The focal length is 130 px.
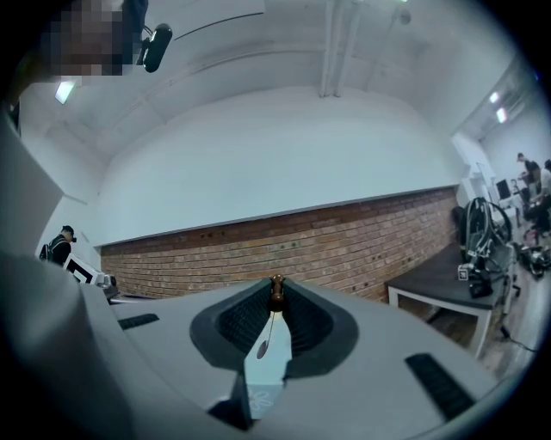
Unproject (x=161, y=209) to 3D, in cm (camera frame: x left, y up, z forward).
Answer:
(102.0, 7.9, 92.9)

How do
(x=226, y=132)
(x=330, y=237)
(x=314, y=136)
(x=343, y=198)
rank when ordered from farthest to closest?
(x=226, y=132) > (x=314, y=136) > (x=330, y=237) > (x=343, y=198)

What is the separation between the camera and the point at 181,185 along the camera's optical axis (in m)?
0.966

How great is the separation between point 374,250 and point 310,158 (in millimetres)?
868

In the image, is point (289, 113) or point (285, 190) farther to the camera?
point (289, 113)

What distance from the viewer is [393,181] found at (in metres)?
0.828

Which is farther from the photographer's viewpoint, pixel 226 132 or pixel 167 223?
pixel 226 132

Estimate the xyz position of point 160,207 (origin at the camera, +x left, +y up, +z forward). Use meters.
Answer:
(1.038, 0.095, 0.934)

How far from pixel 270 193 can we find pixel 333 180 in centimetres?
46.1

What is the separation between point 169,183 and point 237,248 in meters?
0.899

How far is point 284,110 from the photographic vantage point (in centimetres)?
109.4

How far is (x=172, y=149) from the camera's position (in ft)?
3.599

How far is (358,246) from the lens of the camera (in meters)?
0.872

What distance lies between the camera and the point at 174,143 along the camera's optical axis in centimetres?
111.9

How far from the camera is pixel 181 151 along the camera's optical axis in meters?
1.073

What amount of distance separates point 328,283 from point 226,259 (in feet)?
2.512

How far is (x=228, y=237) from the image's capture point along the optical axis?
3.167 feet

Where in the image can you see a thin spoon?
[275,294]
